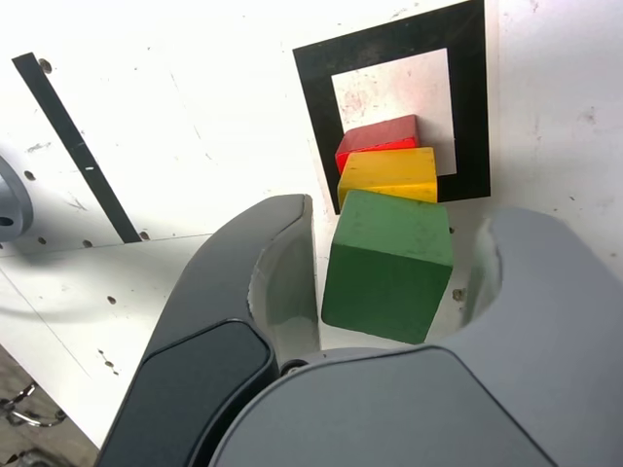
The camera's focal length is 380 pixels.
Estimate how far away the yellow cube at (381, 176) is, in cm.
16.2
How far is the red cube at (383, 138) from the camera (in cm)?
19.5
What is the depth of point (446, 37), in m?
0.189
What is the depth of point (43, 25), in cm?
23.4
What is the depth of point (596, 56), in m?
0.180
